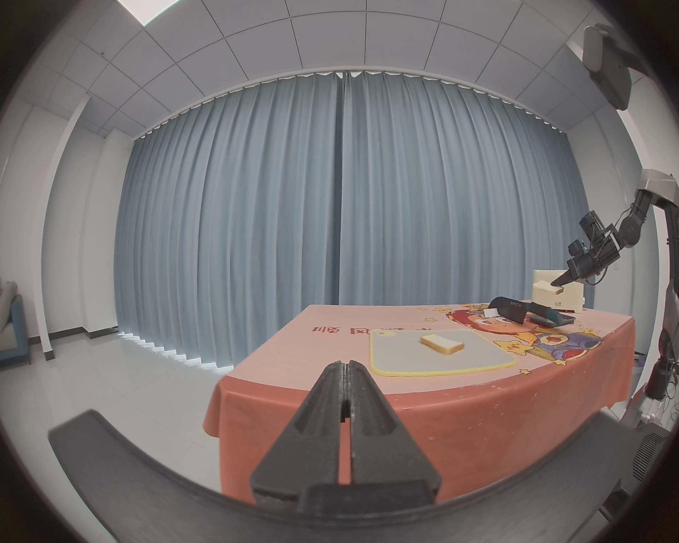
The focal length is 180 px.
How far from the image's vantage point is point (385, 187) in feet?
4.123

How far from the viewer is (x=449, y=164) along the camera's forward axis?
119.3 centimetres

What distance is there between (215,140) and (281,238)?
1.296 meters

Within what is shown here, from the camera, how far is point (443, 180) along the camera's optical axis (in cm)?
120.1

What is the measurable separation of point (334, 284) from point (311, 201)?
0.616 meters

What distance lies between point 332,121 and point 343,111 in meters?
0.151

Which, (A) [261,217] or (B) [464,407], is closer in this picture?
(B) [464,407]

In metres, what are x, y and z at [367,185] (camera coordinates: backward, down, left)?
(-1.243, -0.618, -0.204)

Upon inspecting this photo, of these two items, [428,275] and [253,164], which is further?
[253,164]

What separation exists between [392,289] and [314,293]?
538mm

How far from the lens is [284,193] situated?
1.278 m

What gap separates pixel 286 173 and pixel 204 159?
0.929 m

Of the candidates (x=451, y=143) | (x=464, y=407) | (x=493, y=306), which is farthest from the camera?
(x=451, y=143)

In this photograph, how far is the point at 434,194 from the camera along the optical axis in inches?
47.76

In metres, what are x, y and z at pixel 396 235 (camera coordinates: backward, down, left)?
(-1.243, -0.250, -0.398)

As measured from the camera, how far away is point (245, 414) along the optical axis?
0.170 m

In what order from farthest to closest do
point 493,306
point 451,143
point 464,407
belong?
point 451,143, point 493,306, point 464,407

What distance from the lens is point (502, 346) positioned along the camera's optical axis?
0.908ft

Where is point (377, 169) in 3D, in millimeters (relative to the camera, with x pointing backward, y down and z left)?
(-1238, -746, -279)

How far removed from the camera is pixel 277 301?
1.292 m

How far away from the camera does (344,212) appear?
121.7 cm

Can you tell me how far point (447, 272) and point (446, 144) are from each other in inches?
41.89

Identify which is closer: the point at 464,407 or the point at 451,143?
the point at 464,407
